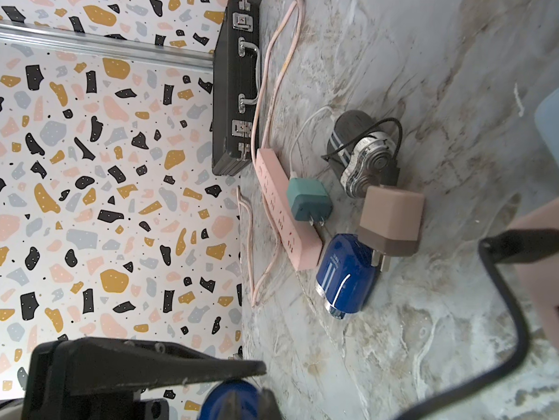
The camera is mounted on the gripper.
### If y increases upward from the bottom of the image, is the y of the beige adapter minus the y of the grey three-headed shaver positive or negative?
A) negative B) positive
A

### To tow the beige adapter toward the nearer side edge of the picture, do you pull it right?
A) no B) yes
B

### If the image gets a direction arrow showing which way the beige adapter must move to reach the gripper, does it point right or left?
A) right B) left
B

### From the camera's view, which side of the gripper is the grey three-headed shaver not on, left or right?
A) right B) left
B

